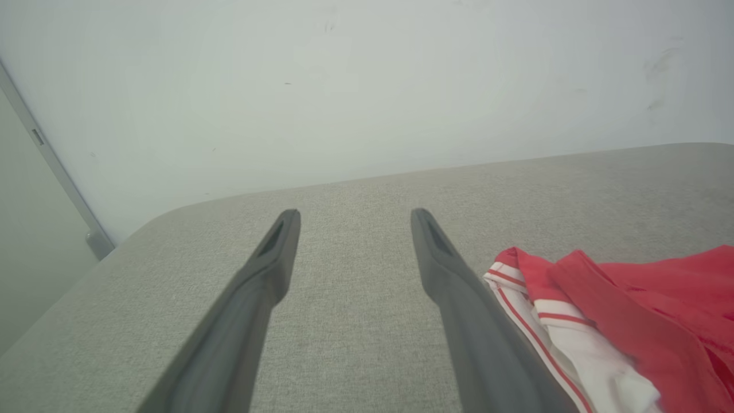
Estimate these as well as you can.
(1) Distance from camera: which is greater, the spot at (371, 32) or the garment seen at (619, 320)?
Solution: the spot at (371, 32)
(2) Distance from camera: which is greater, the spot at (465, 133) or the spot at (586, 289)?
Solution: the spot at (465, 133)
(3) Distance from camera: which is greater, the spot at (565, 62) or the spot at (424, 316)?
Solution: the spot at (565, 62)
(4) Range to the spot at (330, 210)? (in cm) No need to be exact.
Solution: 40cm
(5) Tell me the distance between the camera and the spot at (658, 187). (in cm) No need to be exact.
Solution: 35cm
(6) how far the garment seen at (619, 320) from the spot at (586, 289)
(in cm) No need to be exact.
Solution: 2cm
